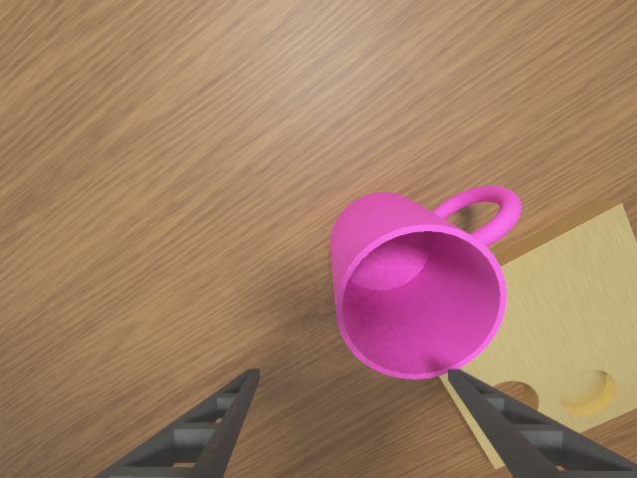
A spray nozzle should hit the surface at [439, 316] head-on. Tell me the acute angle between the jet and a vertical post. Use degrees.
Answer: 90
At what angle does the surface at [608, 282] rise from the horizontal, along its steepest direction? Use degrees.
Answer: 0
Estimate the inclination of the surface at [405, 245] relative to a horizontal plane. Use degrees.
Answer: 0
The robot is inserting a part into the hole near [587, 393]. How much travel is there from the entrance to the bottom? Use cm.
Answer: 1
